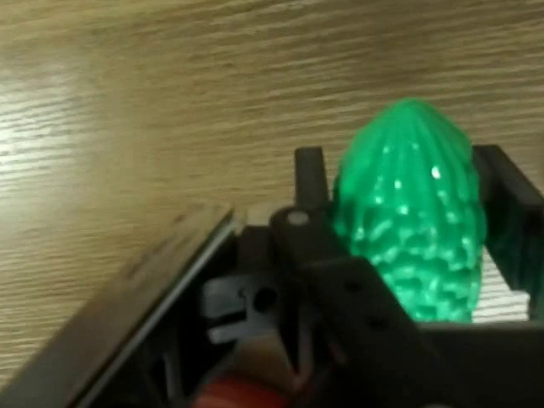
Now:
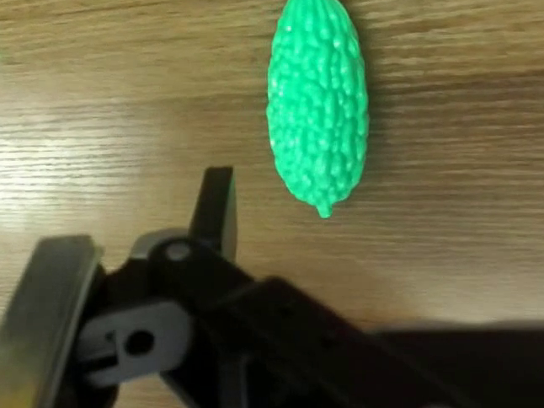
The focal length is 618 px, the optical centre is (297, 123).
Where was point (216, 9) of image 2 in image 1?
out of view
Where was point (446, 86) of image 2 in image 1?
out of view
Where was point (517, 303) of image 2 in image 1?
hidden
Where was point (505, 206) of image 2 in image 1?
hidden
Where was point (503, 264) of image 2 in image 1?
hidden
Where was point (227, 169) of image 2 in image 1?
on the gripper
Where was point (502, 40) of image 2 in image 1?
out of view
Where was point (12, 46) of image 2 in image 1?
out of view
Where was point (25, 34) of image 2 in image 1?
out of view
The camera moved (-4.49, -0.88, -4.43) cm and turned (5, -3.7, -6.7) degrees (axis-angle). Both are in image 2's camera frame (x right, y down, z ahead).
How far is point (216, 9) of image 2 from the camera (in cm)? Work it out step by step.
In image 1: out of view, so can't triangulate
Estimated depth ~ 27.7 cm
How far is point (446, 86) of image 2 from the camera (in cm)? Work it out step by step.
In image 1: out of view, so can't triangulate
Estimated depth ~ 25.9 cm
